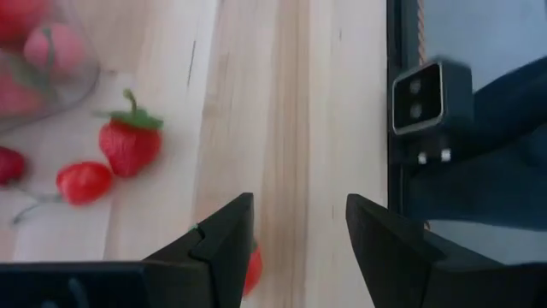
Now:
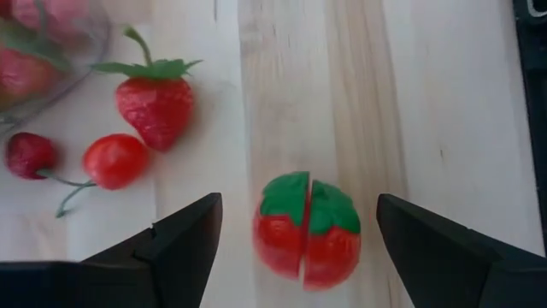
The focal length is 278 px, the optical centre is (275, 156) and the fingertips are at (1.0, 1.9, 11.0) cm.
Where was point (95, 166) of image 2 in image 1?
[66, 185]
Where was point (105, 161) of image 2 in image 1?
[77, 182]
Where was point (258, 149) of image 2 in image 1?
[202, 189]
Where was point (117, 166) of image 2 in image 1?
[85, 187]
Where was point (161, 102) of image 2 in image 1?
[136, 144]
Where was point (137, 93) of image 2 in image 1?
[119, 135]
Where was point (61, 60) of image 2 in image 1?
[51, 92]
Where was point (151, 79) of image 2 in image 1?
[133, 126]
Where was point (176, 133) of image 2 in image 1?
[140, 168]
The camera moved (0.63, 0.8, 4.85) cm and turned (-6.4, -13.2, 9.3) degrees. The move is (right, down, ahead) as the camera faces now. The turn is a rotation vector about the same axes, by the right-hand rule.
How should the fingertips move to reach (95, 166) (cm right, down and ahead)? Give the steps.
Match in image 1: (66, 185)
Lens distortion: small
Corrected for the turn = (66, 185) rotated by (6.4, 13.2, -9.3) degrees = (158, 176)
Parallax in x = 158 − 95 = 63 px
Pixels from centre = 158 − 275 = -117 px
Depth = (focal length × move right − pixels from centre × move ahead) ÷ parallax = (278 × 0.63 − (-117) × 4.85) ÷ 63 = (175.14 − (-567.45)) ÷ 63 = 742.59 ÷ 63 = 11.8 cm
Right of the camera ≈ -7.8 cm
Down from the camera ≈ 0.4 cm
From the fingertips = (right, down, depth) − fingertips = (-7.8, 0.4, 11.8) − (1.0, 1.9, 11.0) = (-8.8, -1.5, 0.8) cm
Would the fingertips close on that exact spot? no
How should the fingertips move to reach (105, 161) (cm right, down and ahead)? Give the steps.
Match in image 1: (77, 182)
Lens distortion: small
Corrected for the turn = (77, 182) rotated by (6.4, 13.2, -9.3) degrees = (166, 173)
Parallax in x = 166 − 105 = 61 px
Pixels from centre = 166 − 275 = -109 px
Depth = (focal length × move right − pixels from centre × move ahead) ÷ parallax = (278 × 0.63 − (-109) × 4.85) ÷ 61 = (175.14 − (-528.65)) ÷ 61 = 703.79 ÷ 61 = 11.5 cm
Right of the camera = (x − centre x) × depth ÷ focal length = (105 − 275) × 11.5 ÷ 278 = -7.0 cm
Down from the camera = (y − centre y) × depth ÷ focal length = (161 − 156) × 11.5 ÷ 278 = 0.2 cm
From the fingertips = (right, down, depth) − fingertips = (-7.0, 0.2, 11.5) − (1.0, 1.9, 11.0) = (-8.0, -1.7, 0.5) cm
Would the fingertips close on that exact spot? no
